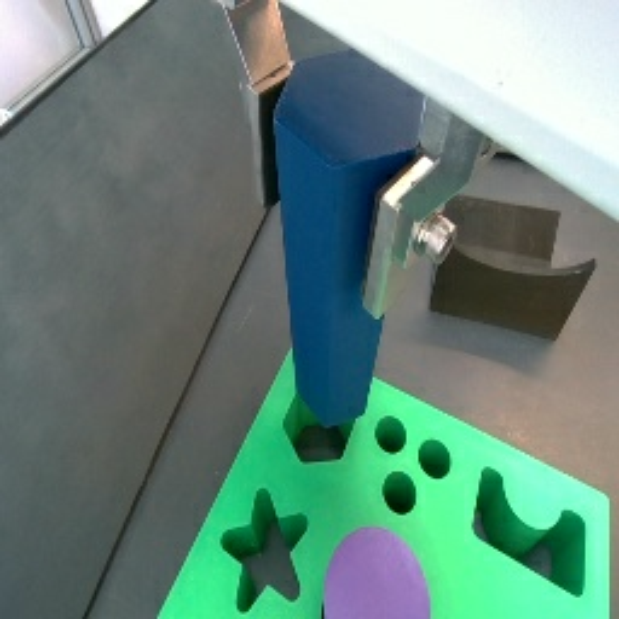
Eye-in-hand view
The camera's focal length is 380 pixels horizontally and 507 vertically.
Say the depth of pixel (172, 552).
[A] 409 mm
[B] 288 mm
[B] 288 mm

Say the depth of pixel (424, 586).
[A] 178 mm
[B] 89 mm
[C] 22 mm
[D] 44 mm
[A] 178 mm

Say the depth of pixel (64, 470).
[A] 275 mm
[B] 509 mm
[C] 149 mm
[A] 275 mm

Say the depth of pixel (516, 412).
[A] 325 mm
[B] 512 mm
[A] 325 mm

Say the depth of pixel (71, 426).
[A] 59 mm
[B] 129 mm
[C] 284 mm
[C] 284 mm

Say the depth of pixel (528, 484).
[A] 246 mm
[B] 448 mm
[A] 246 mm

